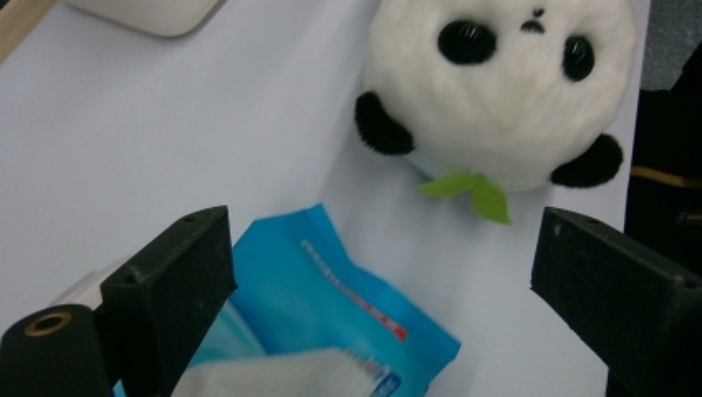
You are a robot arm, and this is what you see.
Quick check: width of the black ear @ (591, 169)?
1.7 cm
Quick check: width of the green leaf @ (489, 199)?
2.0 cm
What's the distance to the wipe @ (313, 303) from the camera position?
15.2 cm
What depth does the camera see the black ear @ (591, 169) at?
18.0 cm
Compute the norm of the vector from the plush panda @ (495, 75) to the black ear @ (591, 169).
7.1 cm
